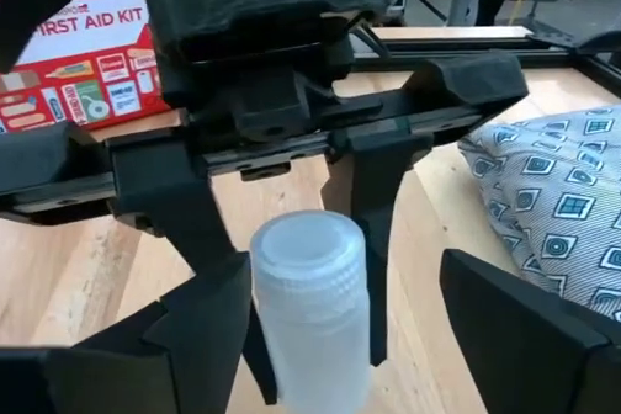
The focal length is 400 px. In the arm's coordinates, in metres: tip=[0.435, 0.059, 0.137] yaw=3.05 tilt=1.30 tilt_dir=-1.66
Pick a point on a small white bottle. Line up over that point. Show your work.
Small white bottle: at (307, 297)
Spot straight below the gripper: (344, 266)
Offset right in the picture ~ -0.010 m
Offset up in the picture ~ -0.010 m
Picture right, in the arm's axes = (cos(yaw), sin(yaw)) = (cos(3.05), sin(3.05)) = (-0.996, 0.091)
Picture up, in the arm's axes = (-sin(yaw), cos(yaw)) = (-0.091, -0.996)
Move = offset right * picture right + offset up * picture up = -0.010 * (-0.996, 0.091) + (-0.010) * (-0.091, -0.996) = (0.011, 0.009) m
Goal = tip + move = (0.435, 0.059) + (0.011, 0.009) = (0.446, 0.068) m
Distance to move = sqrt(0.011**2 + 0.009**2) = 0.014 m
Already lined up (within 0.02 m)? 0.014 < 0.02, so yes
